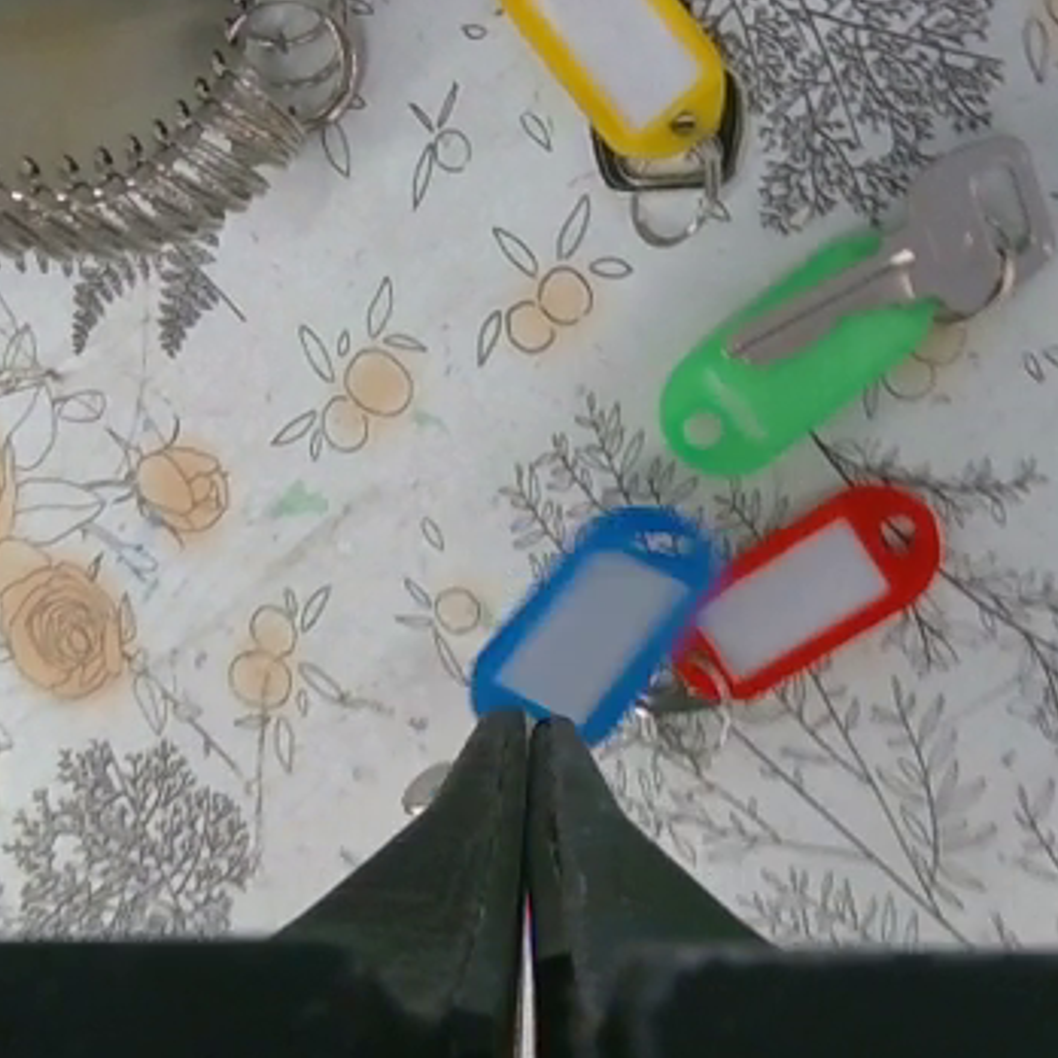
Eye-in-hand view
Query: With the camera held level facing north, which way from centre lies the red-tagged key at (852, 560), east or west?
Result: east
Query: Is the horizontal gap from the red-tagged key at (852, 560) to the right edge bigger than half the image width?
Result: no
